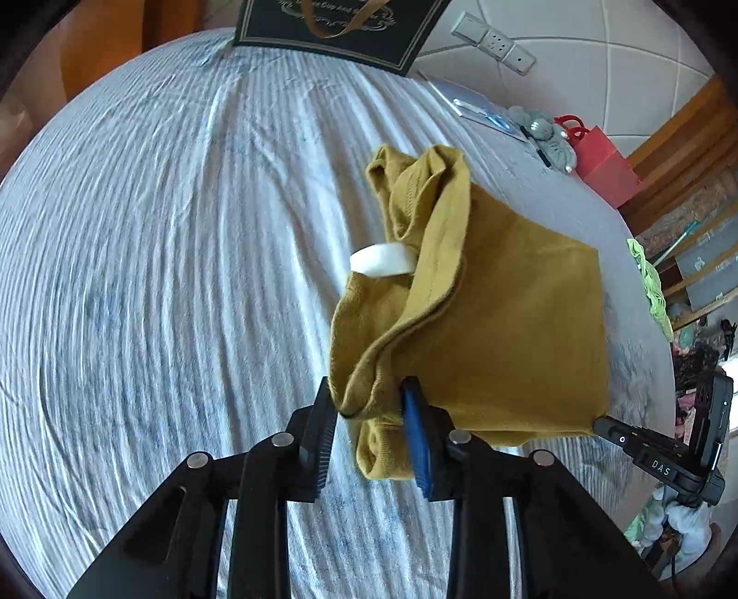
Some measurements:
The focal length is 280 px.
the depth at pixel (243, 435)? Roughly 12.0 cm from the viewpoint.
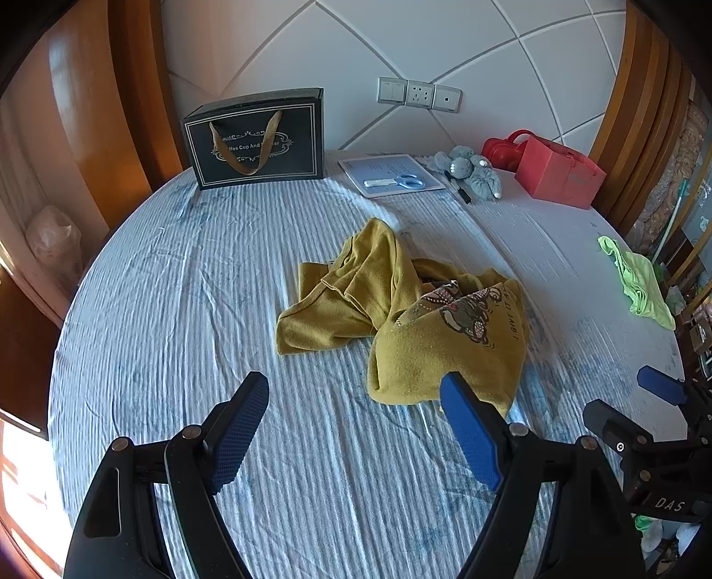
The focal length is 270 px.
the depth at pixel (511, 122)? Roughly 66.6 cm from the viewpoint.
